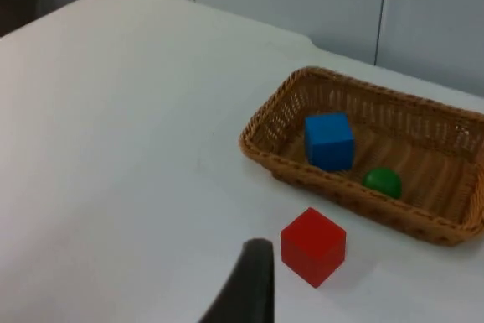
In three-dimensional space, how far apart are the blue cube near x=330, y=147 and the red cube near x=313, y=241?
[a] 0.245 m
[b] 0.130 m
[b] 0.130 m
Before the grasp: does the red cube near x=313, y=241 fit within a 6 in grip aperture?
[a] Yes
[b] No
[a] Yes
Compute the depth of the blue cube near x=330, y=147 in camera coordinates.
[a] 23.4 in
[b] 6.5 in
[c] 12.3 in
[a] 23.4 in
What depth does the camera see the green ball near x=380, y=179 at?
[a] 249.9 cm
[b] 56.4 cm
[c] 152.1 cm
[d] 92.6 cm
[b] 56.4 cm
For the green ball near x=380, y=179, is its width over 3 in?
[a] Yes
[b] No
[b] No
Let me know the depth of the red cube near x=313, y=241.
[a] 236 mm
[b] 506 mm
[b] 506 mm
